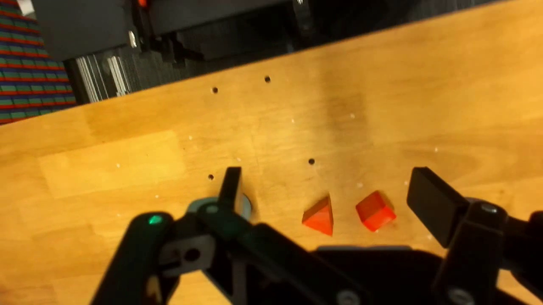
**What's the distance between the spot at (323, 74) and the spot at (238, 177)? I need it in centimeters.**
34.5 cm

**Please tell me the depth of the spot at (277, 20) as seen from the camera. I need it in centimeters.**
110.3 cm

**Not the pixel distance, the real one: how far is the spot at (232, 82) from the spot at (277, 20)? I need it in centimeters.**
72.9 cm

